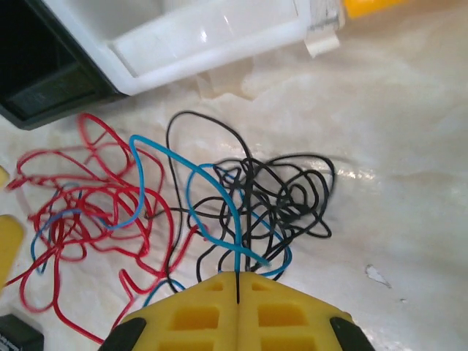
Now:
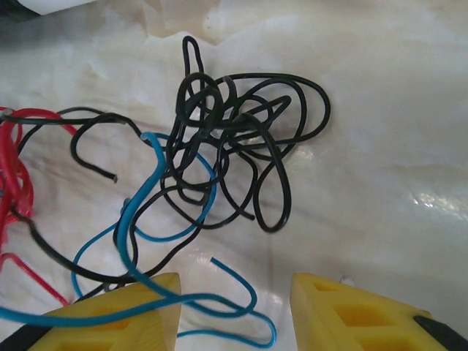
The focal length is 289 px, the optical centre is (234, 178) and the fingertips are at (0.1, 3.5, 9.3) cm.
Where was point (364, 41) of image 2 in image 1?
[360, 87]
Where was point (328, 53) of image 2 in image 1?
[335, 99]
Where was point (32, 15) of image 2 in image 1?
[124, 96]
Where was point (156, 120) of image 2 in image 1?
[210, 158]
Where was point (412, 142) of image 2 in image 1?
[406, 157]
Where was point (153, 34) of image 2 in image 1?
[205, 96]
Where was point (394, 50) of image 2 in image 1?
[383, 92]
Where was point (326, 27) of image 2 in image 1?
[331, 80]
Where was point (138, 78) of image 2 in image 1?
[195, 130]
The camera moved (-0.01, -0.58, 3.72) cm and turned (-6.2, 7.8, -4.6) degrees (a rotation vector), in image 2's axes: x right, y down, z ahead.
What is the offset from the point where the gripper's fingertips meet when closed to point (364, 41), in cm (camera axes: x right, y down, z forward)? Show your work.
Same point in image 1: (360, 87)
Lens distortion: small
Corrected for the turn = (360, 87) rotated by (6.2, -7.8, 4.6) degrees = (327, 66)
Disparity in x = 327 − 364 = -37 px
Pixels from centre = 327 − 234 = 93 px
Depth = (focal length × move right − pixels from centre × move ahead) ÷ disparity = (289 × (-0.01) − 93 × 3.72) ÷ (-37) = (-2.89 − 345.96) ÷ (-37) = -348.85 ÷ (-37) = 9.4 cm
Right of the camera = (x − centre x) × depth ÷ focal length = (364 − 234) × 9.4 ÷ 289 = 4.2 cm
Down from the camera = (y − centre y) × depth ÷ focal length = (41 − 178) × 9.4 ÷ 289 = -4.5 cm
Offset = (right, down, depth) − fingertips = (4.2, -4.5, 9.4) − (0.1, 3.5, 9.3) = (4.1, -8.0, 0.1) cm
If I closed now, would that point be between the fingertips? no
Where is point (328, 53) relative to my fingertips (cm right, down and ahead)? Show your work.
Same point in image 1: (335, 99)
Lens distortion: small
Corrected for the turn = (335, 99) rotated by (6.2, -7.8, 4.6) degrees = (302, 75)
Disparity in x = 302 − 328 = -26 px
Pixels from centre = 302 − 234 = 68 px
Depth = (focal length × move right − pixels from centre × move ahead) ÷ disparity = (289 × (-0.01) − 68 × 3.72) ÷ (-26) = (-2.89 − 252.96) ÷ (-26) = -255.85 ÷ (-26) = 9.8 cm
Right of the camera = (x − centre x) × depth ÷ focal length = (328 − 234) × 9.8 ÷ 289 = 3.2 cm
Down from the camera = (y − centre y) × depth ÷ focal length = (53 − 178) × 9.8 ÷ 289 = -4.2 cm
Offset = (right, down, depth) − fingertips = (3.2, -4.2, 9.8) − (0.1, 3.5, 9.3) = (3.1, -7.7, 0.5) cm
If I closed now, would that point be between the fingertips? no
